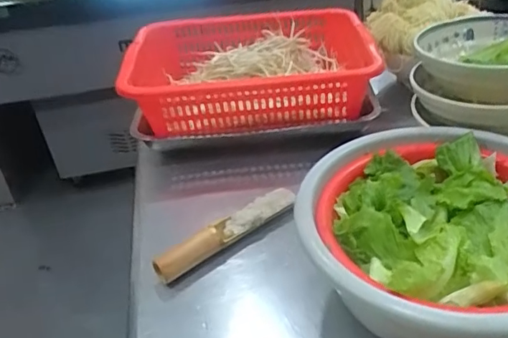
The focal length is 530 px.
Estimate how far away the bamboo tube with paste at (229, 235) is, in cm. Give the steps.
Edge pixels: (156, 274), (291, 190)
Real span ≈ 19.5 cm
Apparent span = √((291 − 156)² + (274 − 190)²) = 159 px
Depth = focal length × real span ÷ apparent span = 530 × 19.5 ÷ 159 = 65.0 cm
